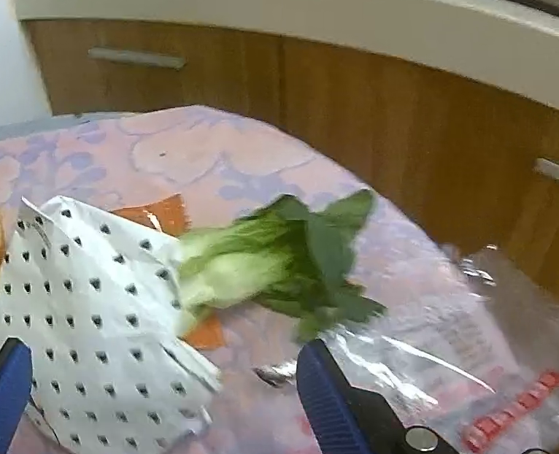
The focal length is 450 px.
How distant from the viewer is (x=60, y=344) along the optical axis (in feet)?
0.406

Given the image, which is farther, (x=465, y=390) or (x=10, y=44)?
(x=10, y=44)

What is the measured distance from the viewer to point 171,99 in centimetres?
46.5

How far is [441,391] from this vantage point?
164mm

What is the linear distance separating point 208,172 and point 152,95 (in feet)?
0.797

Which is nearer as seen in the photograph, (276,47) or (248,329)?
(248,329)

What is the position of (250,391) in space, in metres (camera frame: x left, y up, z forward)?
(0.009, -0.064, 0.169)

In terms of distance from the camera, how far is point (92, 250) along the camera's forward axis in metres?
0.129

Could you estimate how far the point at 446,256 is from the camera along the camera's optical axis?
22.8 centimetres

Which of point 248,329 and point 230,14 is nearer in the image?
point 248,329

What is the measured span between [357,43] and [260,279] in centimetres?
21.9

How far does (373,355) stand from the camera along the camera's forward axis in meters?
0.171

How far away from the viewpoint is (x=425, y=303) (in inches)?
7.60

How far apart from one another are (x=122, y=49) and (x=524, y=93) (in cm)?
40.7

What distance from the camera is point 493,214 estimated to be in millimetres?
345

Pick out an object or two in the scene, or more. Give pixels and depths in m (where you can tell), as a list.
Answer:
- clear plastic wrapper (498, 375)
- bok choy (278, 258): 0.185 m
- white polka-dot paper bag (95, 339): 0.120 m
- orange scrap (161, 211): 0.202 m

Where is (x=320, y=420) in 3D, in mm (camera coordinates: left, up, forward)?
(-11, -45, 100)

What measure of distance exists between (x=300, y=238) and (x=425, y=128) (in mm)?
208
